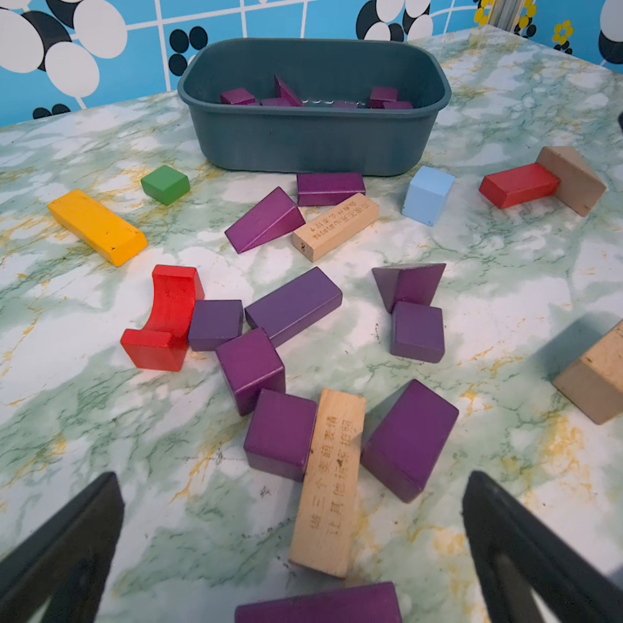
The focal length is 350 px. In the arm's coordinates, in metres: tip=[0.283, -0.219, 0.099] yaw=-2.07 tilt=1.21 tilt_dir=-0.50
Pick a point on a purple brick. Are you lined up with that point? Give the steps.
Purple brick: pixel (401, 450)
Going straight down, the gripper lands at: (285, 548)
Gap right in the picture ≈ 0.056 m
Gap up in the picture ≈ 0.034 m
Picture right, in the arm's axes = (cos(yaw), sin(yaw)) = (cos(-2.07), sin(-2.07)) = (-0.479, -0.878)
Picture up, in the arm's axes = (-sin(yaw), cos(yaw)) = (0.878, -0.479)
Move = gap right * picture right + gap up * picture up = 0.056 * (-0.479, -0.878) + 0.034 * (0.878, -0.479) = (0.003, -0.065) m
Target = tip + move = (0.283, -0.219) + (0.003, -0.065) = (0.286, -0.284) m
Length of the move = sqrt(0.003^2 + (-0.065)^2) = 0.065 m
Lined up (within 0.02 m)? 0.065 >= 0.02, so no
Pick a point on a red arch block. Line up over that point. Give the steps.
Red arch block: pixel (156, 347)
Going straight down, the gripper lands at: (285, 548)
Gap right in the picture ≈ -0.072 m
Gap up in the picture ≈ 0.084 m
Picture right, in the arm's axes = (cos(yaw), sin(yaw)) = (cos(-2.07), sin(-2.07)) = (-0.479, -0.878)
Picture up, in the arm's axes = (-sin(yaw), cos(yaw)) = (0.878, -0.479)
Move = gap right * picture right + gap up * picture up = -0.072 * (-0.479, -0.878) + 0.084 * (0.878, -0.479) = (0.108, 0.023) m
Target = tip + move = (0.283, -0.219) + (0.108, 0.023) = (0.391, -0.196) m
Length of the move = sqrt(0.108^2 + 0.023^2) = 0.110 m
Already lined up (within 0.02 m)? 0.110 >= 0.02, so no
